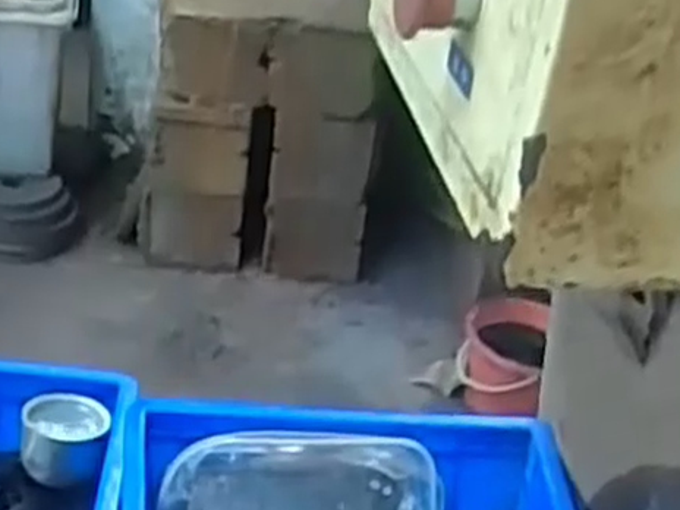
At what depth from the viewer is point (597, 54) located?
435 millimetres

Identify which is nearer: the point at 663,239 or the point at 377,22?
the point at 663,239

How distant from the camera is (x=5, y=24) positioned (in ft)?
6.708

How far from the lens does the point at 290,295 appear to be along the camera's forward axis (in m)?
2.281

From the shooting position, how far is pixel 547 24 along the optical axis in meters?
0.439

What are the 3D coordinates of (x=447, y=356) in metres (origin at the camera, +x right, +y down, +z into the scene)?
(0.212, 0.202, 2.246)

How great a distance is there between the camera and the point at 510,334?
217.5cm

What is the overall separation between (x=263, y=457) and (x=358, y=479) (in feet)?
0.226

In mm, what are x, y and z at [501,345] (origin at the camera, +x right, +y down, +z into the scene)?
(311, 175, 2195)

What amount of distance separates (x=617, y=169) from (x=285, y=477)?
0.417 metres

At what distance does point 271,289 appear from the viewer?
227.4 centimetres

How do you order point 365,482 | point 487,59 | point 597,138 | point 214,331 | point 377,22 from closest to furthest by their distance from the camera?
1. point 597,138
2. point 487,59
3. point 377,22
4. point 365,482
5. point 214,331

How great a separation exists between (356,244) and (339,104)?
0.944ft

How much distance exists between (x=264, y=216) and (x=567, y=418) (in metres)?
1.540

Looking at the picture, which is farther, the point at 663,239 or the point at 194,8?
the point at 194,8

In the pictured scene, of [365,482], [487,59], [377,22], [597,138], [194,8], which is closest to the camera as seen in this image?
[597,138]

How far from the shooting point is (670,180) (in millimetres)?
457

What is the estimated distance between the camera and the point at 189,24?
2.172 m

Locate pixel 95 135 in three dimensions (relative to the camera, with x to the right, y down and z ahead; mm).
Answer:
(-557, -272, 2569)

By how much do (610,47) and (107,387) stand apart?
1.687 feet

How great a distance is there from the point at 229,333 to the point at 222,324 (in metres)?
0.030

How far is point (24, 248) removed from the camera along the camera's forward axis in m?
2.271
